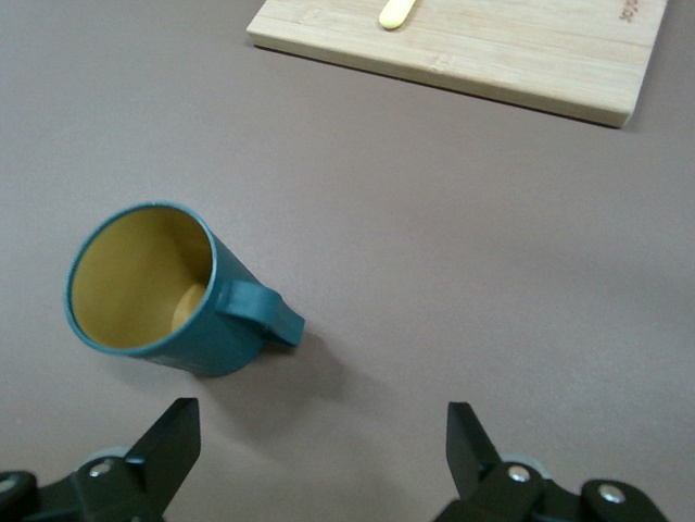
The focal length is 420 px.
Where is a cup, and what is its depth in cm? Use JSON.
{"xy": [158, 293], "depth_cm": 27.2}
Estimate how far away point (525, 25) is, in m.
0.335
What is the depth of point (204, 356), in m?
0.227
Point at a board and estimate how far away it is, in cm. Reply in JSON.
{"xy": [570, 59], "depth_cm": 31.6}
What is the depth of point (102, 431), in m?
0.277
